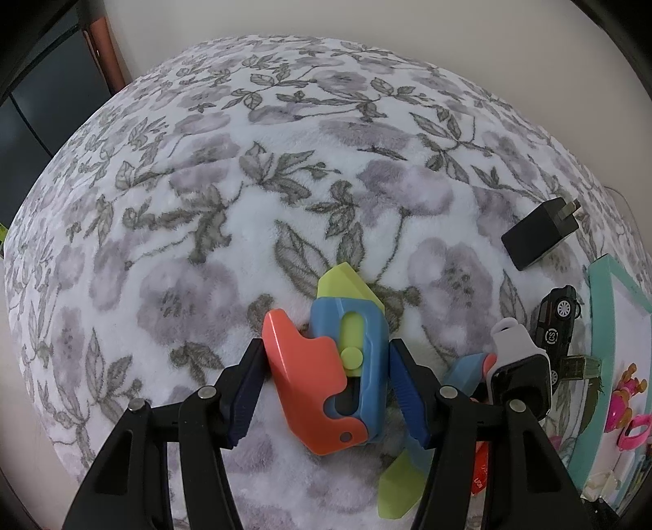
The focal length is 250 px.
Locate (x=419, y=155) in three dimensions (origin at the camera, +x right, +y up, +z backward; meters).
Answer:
(0.076, 0.101, -0.173)

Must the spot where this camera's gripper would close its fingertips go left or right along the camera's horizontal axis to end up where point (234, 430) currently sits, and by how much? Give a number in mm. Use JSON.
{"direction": "left", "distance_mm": 28}

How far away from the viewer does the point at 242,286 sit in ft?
0.446

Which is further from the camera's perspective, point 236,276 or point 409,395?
point 236,276

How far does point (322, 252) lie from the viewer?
144 mm

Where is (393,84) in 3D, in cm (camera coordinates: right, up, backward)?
(8.2, 23.5, -22.5)

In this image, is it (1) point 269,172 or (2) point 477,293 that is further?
(1) point 269,172

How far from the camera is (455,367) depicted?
0.362 ft

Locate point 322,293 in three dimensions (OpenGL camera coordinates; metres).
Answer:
(-0.001, -0.006, -0.115)

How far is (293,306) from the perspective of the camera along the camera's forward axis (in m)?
0.133

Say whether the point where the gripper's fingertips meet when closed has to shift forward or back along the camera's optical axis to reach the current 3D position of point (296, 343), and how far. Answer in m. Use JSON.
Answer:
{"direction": "back", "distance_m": 0.028}

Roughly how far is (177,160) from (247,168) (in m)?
0.076

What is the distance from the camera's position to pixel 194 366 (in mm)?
119

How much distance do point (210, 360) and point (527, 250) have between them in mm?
213

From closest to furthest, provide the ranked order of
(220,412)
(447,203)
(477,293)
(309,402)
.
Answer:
1. (220,412)
2. (309,402)
3. (477,293)
4. (447,203)

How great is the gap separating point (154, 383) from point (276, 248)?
0.366 ft

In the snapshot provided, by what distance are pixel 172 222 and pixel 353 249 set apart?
0.127 meters

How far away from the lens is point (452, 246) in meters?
0.147

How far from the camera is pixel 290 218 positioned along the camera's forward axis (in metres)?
0.151

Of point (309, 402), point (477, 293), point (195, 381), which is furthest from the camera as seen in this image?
point (477, 293)

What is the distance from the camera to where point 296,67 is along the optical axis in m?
0.241

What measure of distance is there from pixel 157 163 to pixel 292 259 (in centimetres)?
17.0

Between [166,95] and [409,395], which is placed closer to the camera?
[409,395]

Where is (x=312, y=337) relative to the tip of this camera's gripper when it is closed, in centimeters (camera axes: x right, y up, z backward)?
(-0.5, 1.0, 2.2)

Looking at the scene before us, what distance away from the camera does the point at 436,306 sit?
0.440ft

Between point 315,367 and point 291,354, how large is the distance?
0.44 inches

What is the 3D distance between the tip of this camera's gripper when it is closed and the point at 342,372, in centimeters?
3.2
